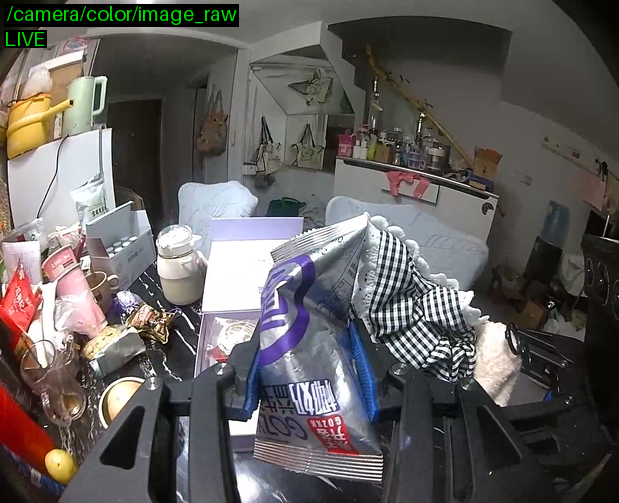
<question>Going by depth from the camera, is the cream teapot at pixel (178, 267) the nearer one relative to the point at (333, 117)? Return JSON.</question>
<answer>{"value": true}</answer>
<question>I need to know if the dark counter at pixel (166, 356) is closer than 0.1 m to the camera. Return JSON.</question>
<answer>{"value": false}</answer>
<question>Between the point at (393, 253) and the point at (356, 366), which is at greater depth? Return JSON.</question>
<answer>{"value": "point at (393, 253)"}</answer>
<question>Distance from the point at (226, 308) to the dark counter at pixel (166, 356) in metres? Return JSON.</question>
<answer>{"value_m": 0.144}</answer>
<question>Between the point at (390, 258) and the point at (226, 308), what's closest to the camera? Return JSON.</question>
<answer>{"value": "point at (390, 258)"}</answer>
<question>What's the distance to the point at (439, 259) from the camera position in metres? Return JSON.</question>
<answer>{"value_m": 0.517}</answer>
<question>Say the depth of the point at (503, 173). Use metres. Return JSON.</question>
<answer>{"value_m": 1.537}</answer>
